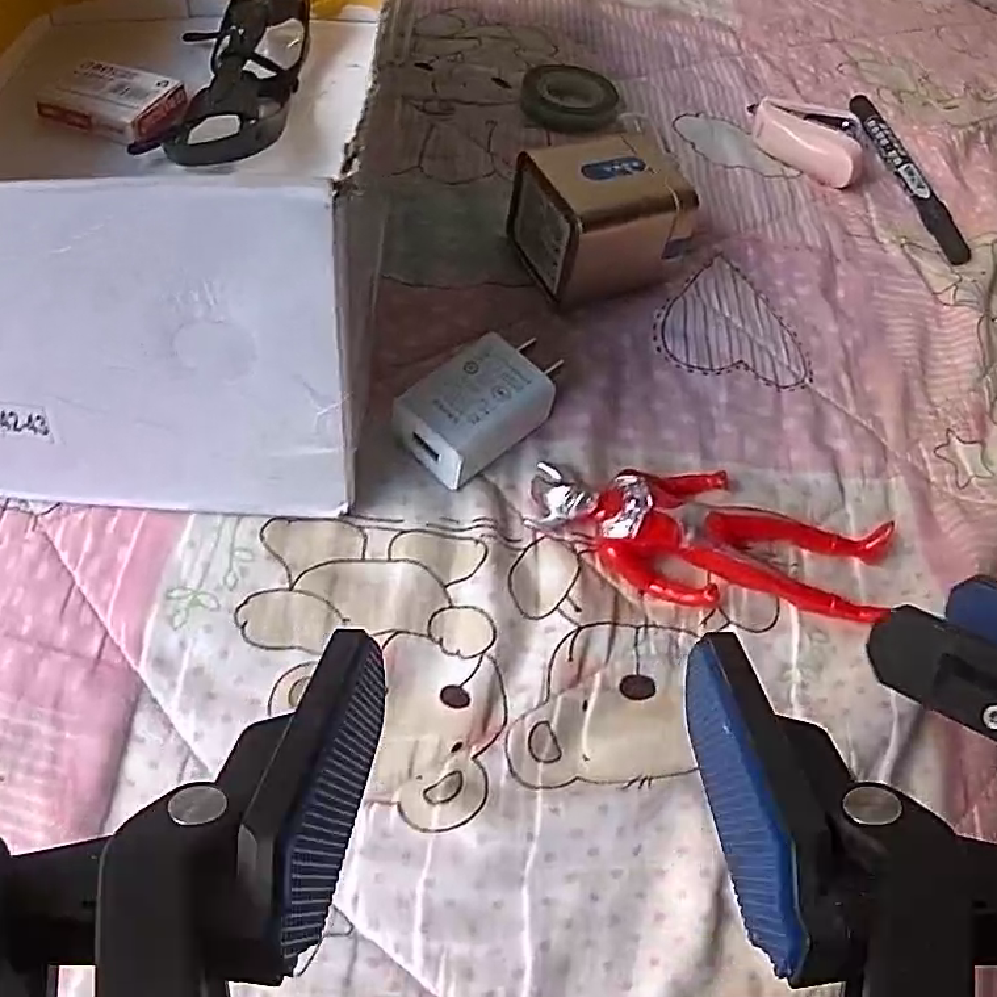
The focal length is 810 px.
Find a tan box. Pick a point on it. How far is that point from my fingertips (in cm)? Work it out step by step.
Where the fingertips would meet: pixel (531, 651), depth ≈ 13.1 cm
Tan box: pixel (602, 212), depth ≈ 26.4 cm
Ahead = object depth − fingertip depth = 26.4 − 13.1 = 13.3 cm
Right of the fingertips ≈ 2.4 cm
Down from the fingertips ≈ -11.2 cm
Total distance = √(ahead² + right² + down²) = √(13.3² + 2.4² + (-11.2)²) = 17.6 cm
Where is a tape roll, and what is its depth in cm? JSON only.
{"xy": [566, 99], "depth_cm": 37.6}
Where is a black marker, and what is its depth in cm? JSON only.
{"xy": [879, 134], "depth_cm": 40.1}
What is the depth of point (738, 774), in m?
0.091
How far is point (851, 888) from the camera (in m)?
0.069
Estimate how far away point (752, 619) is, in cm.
23.7
